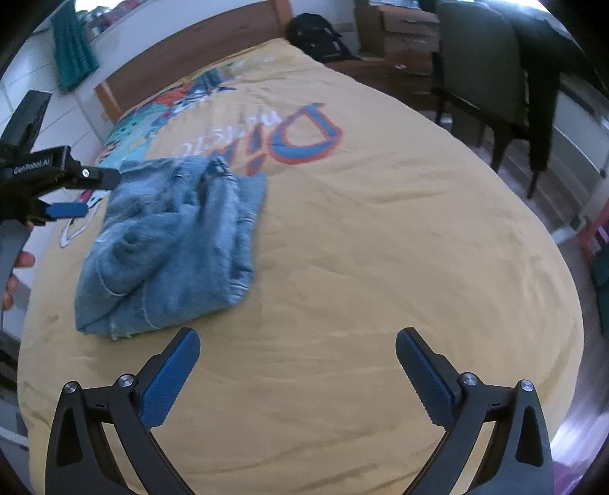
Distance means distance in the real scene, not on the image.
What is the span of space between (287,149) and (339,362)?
319mm

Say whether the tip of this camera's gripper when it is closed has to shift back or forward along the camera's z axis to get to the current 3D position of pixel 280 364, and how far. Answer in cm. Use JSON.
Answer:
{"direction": "forward", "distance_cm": 5.4}

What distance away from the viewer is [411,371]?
0.087 m

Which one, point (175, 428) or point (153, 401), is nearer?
point (153, 401)

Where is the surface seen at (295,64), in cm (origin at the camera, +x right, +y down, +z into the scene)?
(-2.6, -99.7, 89.1)

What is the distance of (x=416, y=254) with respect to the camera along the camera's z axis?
0.209m

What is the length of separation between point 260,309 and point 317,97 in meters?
0.534

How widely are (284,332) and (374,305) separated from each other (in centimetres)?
8.1

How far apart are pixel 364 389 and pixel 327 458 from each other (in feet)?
0.211

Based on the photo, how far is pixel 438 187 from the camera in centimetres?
24.8

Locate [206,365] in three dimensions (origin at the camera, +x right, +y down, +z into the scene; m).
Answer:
(-0.088, 0.099, 0.193)

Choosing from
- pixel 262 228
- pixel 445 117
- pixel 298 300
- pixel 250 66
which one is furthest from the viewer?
pixel 445 117

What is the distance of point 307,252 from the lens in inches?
9.34

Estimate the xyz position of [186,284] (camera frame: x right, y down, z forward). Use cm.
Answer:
(-11.3, 2.4, 21.3)

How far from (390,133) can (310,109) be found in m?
0.205

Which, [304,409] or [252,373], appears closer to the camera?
[304,409]

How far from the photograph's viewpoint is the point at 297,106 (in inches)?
18.60

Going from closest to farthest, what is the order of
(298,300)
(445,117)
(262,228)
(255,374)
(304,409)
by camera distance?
(304,409), (255,374), (298,300), (262,228), (445,117)

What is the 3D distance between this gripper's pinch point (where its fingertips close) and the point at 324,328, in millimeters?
69

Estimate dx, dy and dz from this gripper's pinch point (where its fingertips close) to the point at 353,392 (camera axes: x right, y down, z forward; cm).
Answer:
(3.9, 6.5, 2.9)

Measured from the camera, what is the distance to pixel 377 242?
226 mm

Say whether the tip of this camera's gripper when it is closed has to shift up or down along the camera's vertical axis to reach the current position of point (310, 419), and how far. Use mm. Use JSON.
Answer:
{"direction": "down", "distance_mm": 87}

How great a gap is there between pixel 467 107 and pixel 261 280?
985 millimetres

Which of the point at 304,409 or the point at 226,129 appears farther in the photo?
the point at 226,129

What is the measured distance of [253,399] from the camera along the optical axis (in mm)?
170

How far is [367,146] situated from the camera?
1.042 ft

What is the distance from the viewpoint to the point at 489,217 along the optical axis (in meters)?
0.211
